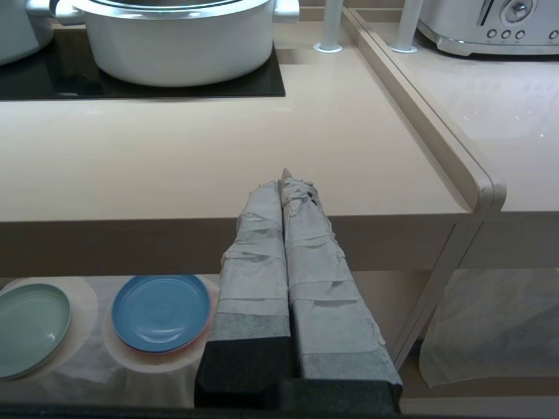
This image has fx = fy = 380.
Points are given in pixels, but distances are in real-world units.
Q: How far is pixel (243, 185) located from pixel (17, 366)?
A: 576 millimeters
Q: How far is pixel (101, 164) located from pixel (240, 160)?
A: 162 millimeters
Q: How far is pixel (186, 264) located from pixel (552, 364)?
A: 781 millimeters
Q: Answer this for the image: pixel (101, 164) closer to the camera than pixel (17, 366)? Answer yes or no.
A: yes
